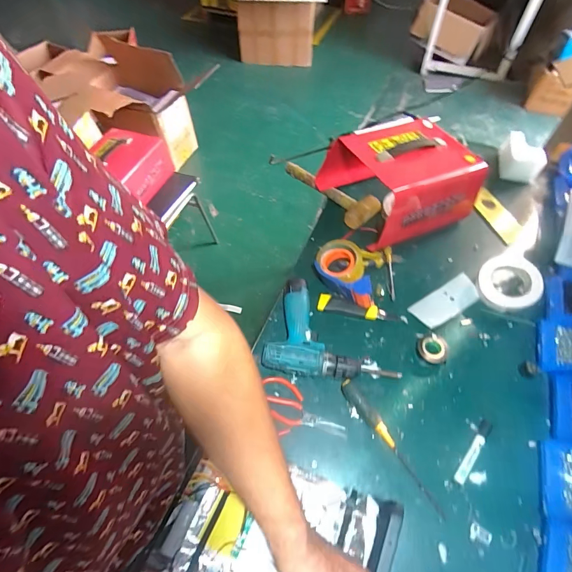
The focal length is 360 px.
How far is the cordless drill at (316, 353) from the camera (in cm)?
72.1
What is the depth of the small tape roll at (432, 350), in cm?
71.8
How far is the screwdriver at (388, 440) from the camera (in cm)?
62.9
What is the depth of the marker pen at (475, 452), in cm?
61.9
